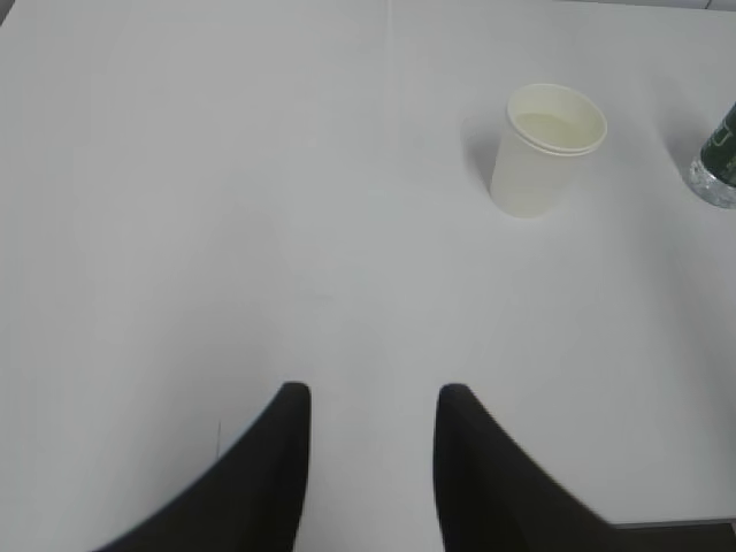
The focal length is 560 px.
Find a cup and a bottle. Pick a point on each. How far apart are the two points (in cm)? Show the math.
Cup: pixel (553, 127), depth ≈ 44.9 cm
Bottle: pixel (711, 181), depth ≈ 47.7 cm
Offset in the image plane ≈ 14.5 cm
Depth offset = 47.7 - 44.9 = 2.8 cm
Distance = √(offset in the image plane² + depth offset²) = √(14.5² + 2.8²) = 14.8 cm
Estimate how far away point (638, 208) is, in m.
0.478
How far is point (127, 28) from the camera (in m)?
0.564
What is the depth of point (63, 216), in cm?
41.9
